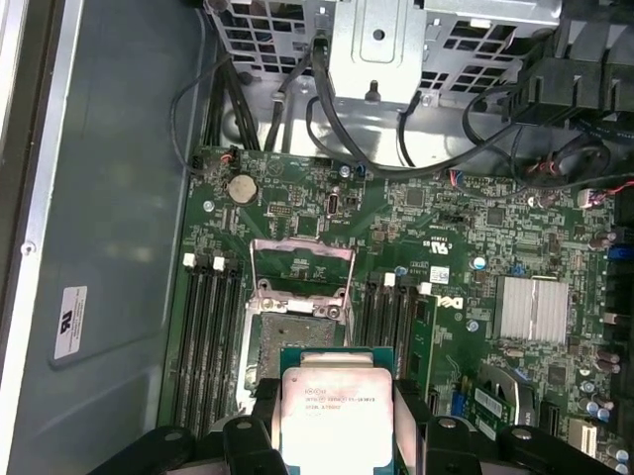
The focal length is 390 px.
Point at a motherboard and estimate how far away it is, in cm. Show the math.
Location: (482, 291)
Edge pixels: (175, 288), (603, 317)
Size in pixels = sqrt((603 - 175)^2 + (317 - 288)^2) = 429 px
Real size ≈ 30.0 cm
Depth = focal length * real size / size in pixels = 390 * 30.0 / 429 = 27.3 cm
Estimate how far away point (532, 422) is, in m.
0.201
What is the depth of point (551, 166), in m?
0.273
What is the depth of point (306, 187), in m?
0.282
